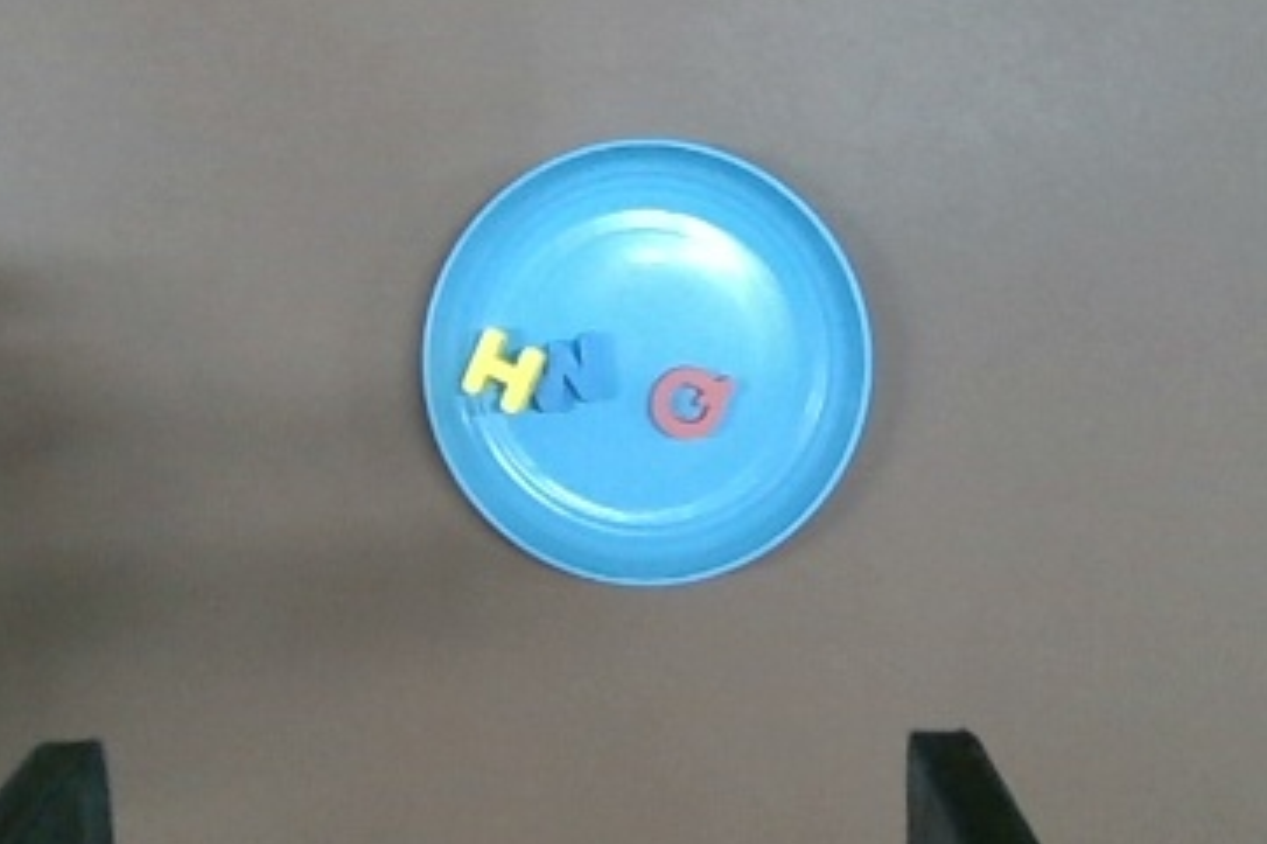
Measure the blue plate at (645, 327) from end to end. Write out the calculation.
True size ~ 19.7 cm
Opposite edges: (425, 362), (869, 362)
Apparent size = 869 - 425 = 444 px
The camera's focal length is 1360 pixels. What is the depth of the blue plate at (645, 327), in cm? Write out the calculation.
Depth = focal length * true size / apparent size = 1360 * 19.7 / 444 = 60.3 cm
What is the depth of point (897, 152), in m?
0.61
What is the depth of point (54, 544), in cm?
64.0
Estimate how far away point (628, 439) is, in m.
0.62
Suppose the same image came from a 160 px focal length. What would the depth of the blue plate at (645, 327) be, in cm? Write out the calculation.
Depth = focal length * true size / apparent size = 160 * 19.7 / 444 = 7.1 cm
